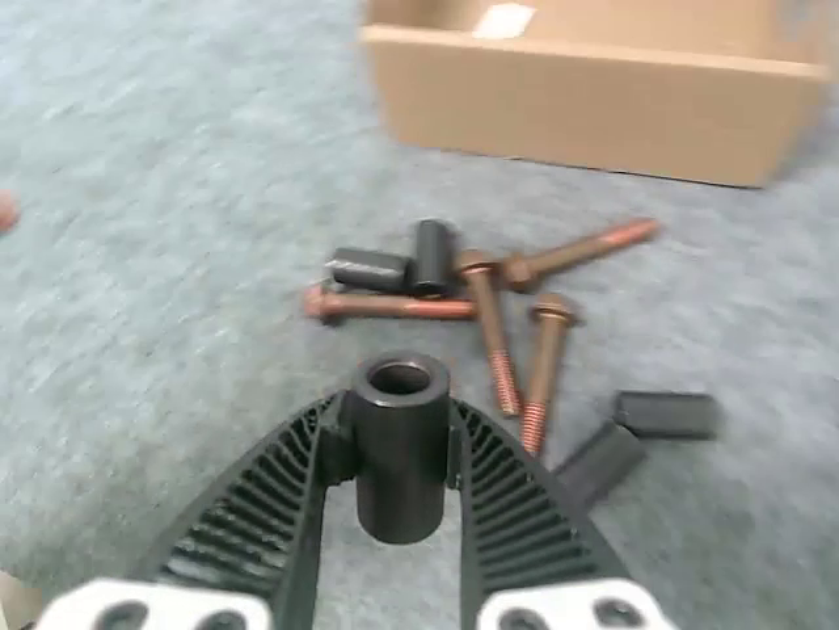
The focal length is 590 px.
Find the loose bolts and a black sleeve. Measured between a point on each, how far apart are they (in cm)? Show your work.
Loose bolts: at (490, 335), depth ≈ 25.0 cm
Black sleeve: at (400, 458), depth ≈ 11.8 cm
Gap across the image ≈ 3.7 cm
Depth gap = 25.0 - 11.8 = 13.2 cm
Total distance = sqrt(gap across the image^2 + depth gap^2) = sqrt(3.7^2 + 13.2^2) = 13.7 cm
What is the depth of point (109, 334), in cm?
28.1
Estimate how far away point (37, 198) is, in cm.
32.6
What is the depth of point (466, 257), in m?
0.262
